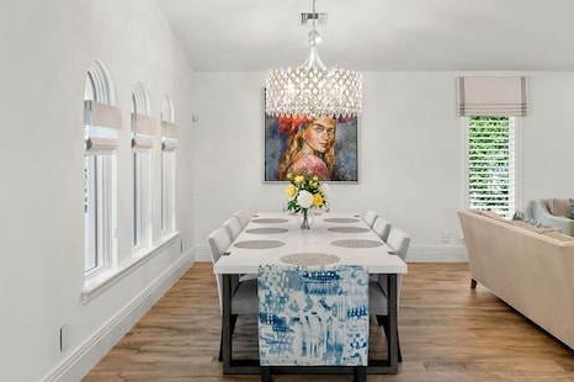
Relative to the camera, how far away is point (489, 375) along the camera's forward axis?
317cm

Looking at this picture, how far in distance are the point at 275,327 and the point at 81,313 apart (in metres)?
1.43

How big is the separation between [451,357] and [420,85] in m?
3.95

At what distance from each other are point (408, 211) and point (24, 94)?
4978 millimetres

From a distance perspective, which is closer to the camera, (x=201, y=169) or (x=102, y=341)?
(x=102, y=341)

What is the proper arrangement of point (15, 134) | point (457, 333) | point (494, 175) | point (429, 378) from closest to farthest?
point (15, 134) < point (429, 378) < point (457, 333) < point (494, 175)

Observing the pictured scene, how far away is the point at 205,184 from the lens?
6781 mm

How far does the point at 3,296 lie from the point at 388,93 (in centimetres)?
510

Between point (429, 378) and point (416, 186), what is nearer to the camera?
point (429, 378)

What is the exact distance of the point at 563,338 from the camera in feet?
10.9

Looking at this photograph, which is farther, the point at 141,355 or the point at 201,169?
the point at 201,169

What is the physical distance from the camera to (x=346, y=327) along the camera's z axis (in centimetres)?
254

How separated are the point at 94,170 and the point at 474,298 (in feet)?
11.6

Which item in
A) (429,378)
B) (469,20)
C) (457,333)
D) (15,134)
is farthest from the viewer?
(469,20)

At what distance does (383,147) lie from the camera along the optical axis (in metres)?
6.57

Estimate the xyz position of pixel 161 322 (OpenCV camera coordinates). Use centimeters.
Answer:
(-101, 106, 436)

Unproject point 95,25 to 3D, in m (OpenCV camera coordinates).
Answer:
(-1.26, -1.10, 3.48)

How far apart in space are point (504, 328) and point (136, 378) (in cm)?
272

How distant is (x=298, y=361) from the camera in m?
2.58

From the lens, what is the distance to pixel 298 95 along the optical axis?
156 inches

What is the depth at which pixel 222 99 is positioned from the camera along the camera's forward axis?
21.9 feet

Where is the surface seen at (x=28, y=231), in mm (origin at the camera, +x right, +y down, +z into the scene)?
(-1275, 195, 2688)

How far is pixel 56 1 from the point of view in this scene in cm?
292
